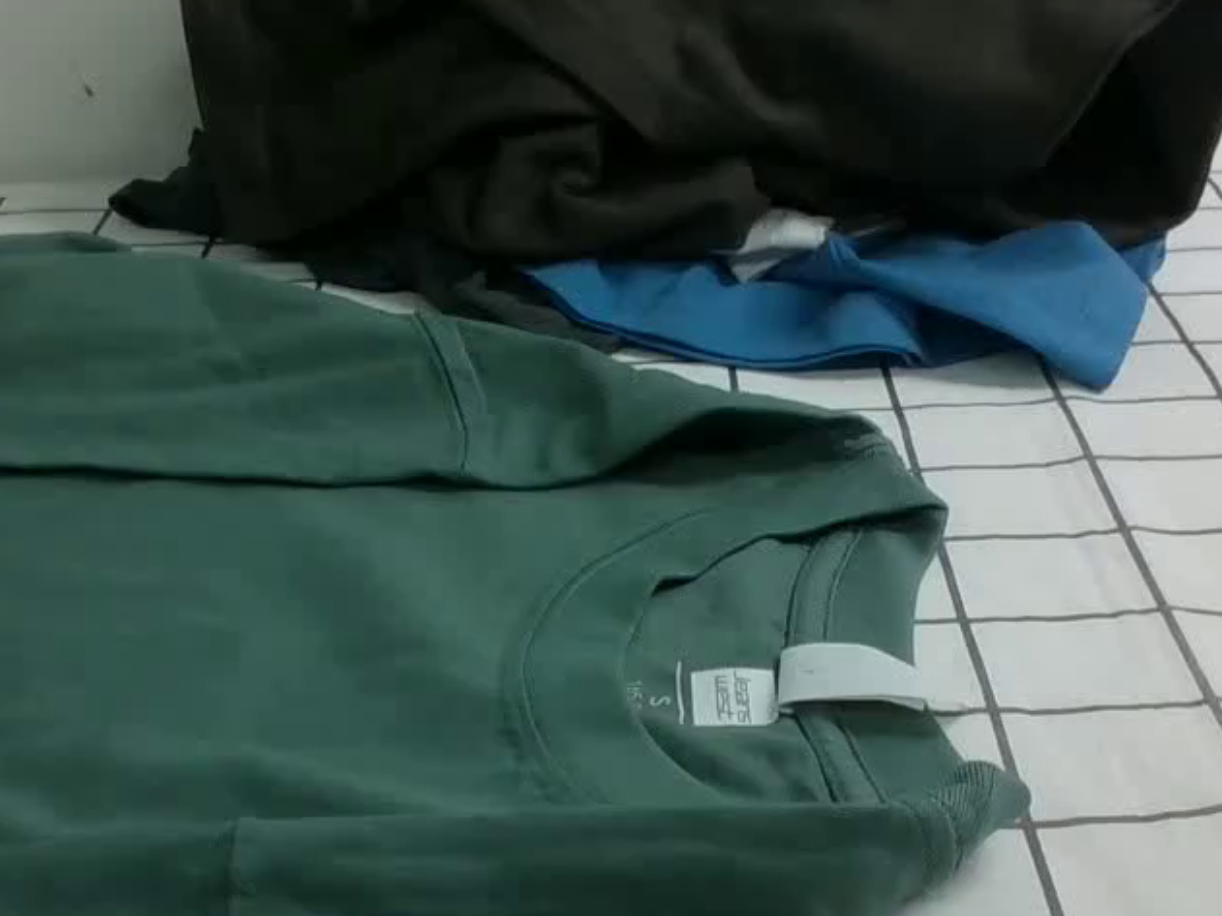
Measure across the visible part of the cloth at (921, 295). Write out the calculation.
Physical size: about 19.4 cm
Edges: (531, 273), (1144, 308)
Size in pixels = sqrt((1144 - 531)^2 + (308 - 273)^2) = 614 px
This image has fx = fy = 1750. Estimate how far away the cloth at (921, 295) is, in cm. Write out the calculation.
Depth = focal length * physical size / size in pixels = 1750 * 19.4 / 614 = 55.3 cm
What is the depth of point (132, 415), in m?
0.53
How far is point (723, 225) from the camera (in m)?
0.57
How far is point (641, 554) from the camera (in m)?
0.46
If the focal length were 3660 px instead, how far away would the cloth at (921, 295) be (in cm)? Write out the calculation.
Depth = focal length * physical size / size in pixels = 3660 * 19.4 / 614 = 115.6 cm
